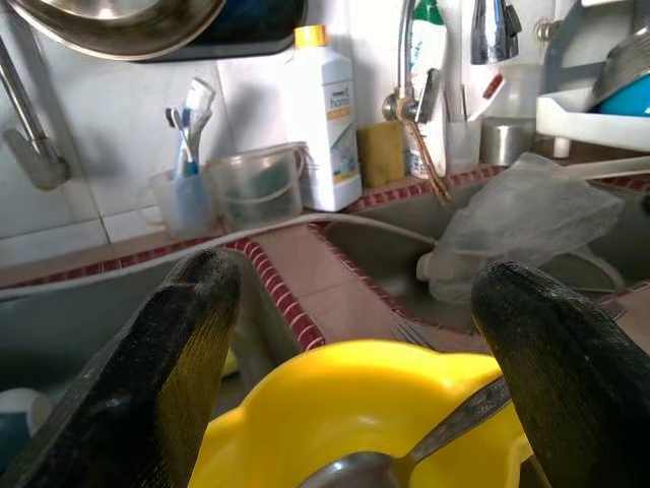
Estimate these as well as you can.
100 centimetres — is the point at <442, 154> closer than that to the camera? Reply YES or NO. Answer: YES.
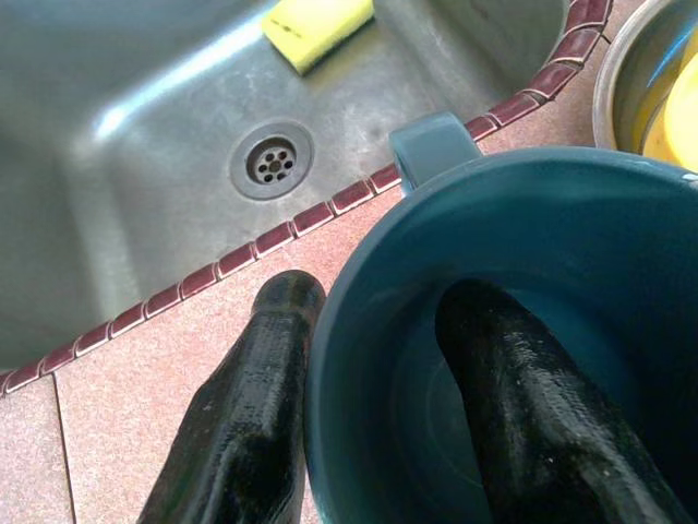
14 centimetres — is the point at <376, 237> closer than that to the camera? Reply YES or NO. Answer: YES.
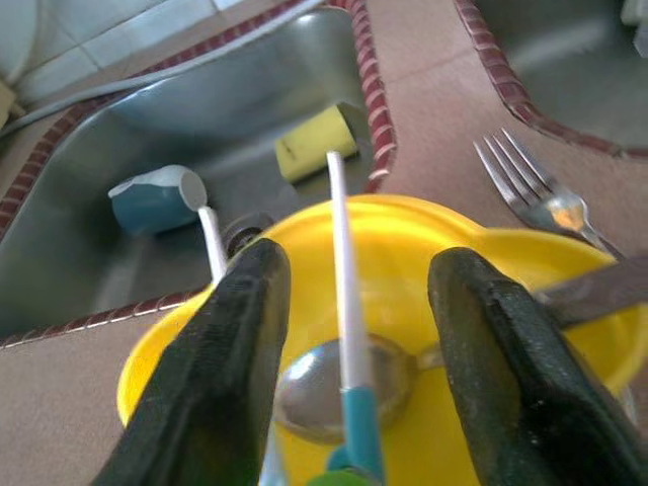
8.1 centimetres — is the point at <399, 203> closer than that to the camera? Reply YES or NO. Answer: NO.
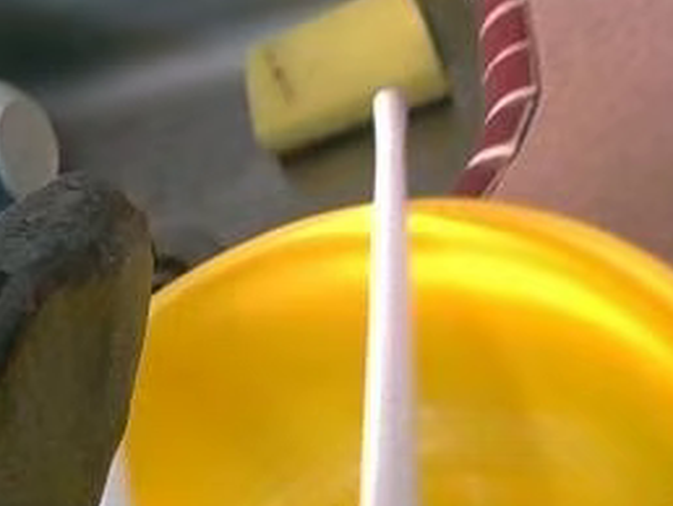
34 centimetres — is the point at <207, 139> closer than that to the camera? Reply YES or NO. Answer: NO.
